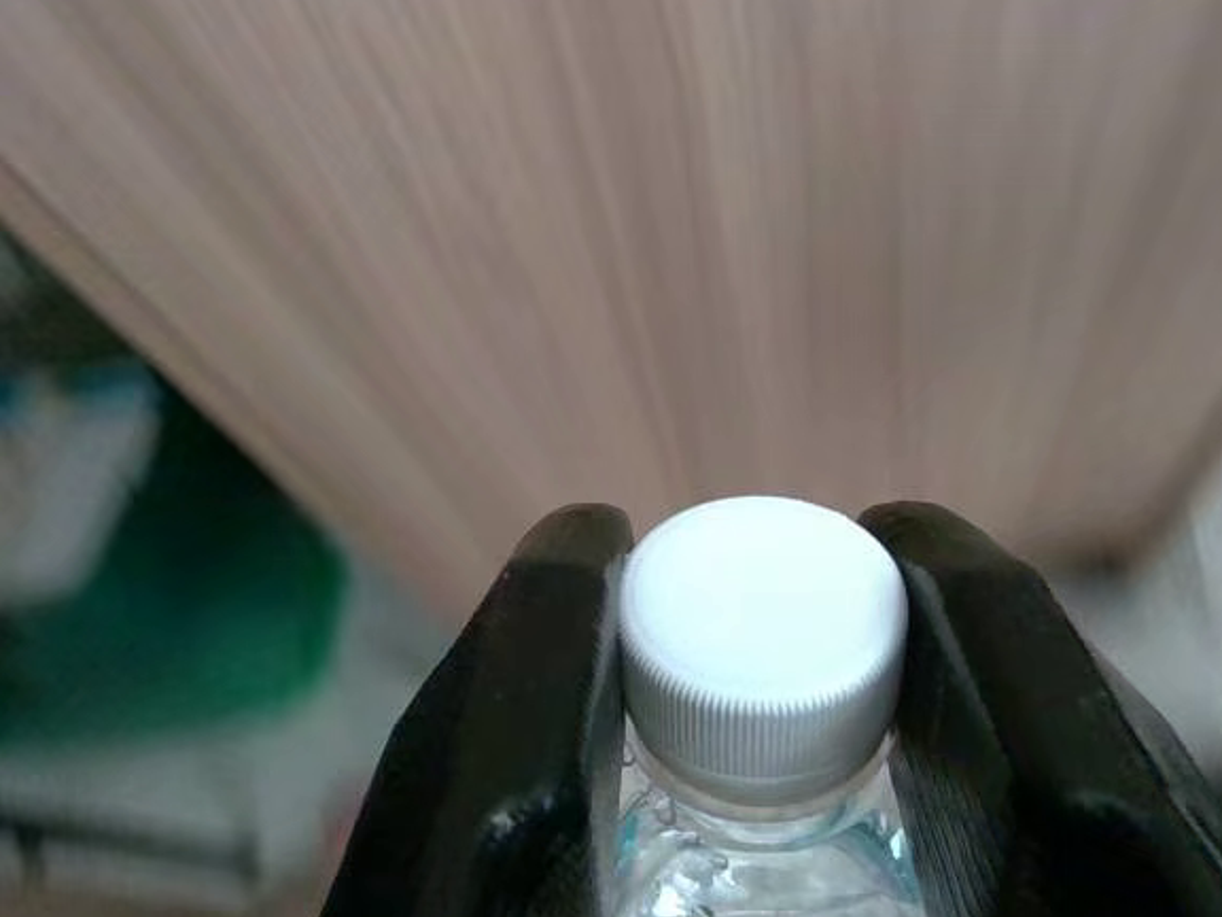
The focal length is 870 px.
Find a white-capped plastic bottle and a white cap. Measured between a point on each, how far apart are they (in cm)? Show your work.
White-capped plastic bottle: pixel (764, 862), depth ≈ 9.1 cm
White cap: pixel (764, 606), depth ≈ 7.9 cm
Difference in the image plane ≈ 2.9 cm
Depth difference = 9.1 - 7.9 = 1.2 cm
Distance = √(difference in the image plane² + depth difference²) = √(2.9² + 1.2²) = 3.1 cm
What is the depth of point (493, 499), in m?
0.54
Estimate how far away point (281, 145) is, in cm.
31.7
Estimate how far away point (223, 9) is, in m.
0.27
